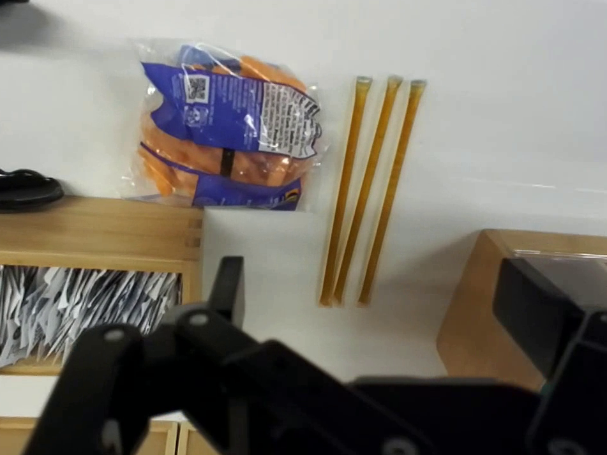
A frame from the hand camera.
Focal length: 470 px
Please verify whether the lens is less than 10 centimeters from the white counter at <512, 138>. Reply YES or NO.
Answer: NO
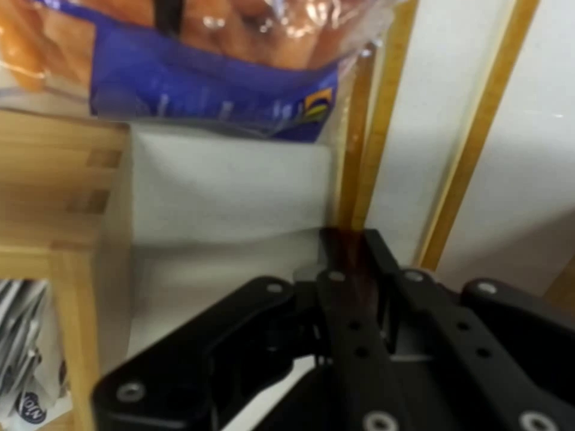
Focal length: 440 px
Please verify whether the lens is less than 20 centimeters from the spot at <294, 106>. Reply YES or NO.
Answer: YES
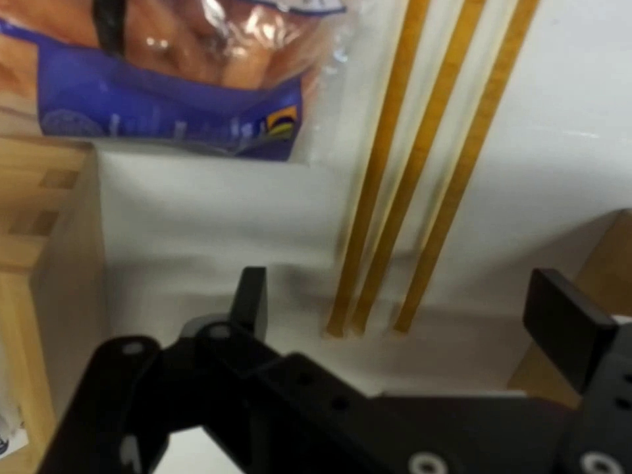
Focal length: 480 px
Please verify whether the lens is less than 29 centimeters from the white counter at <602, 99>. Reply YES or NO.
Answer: YES
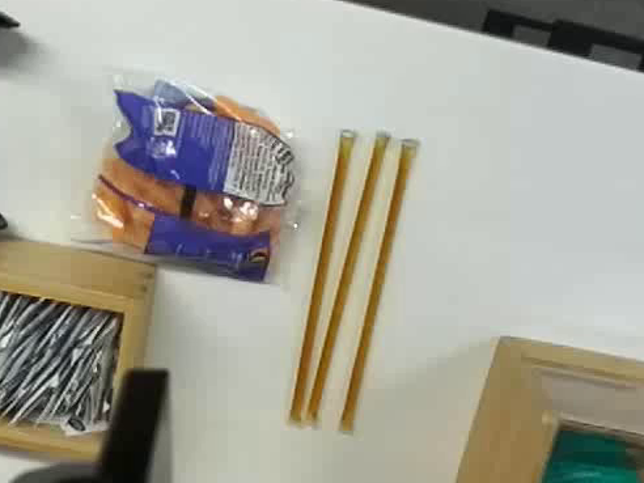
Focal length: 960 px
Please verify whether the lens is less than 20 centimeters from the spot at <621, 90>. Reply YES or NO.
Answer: NO
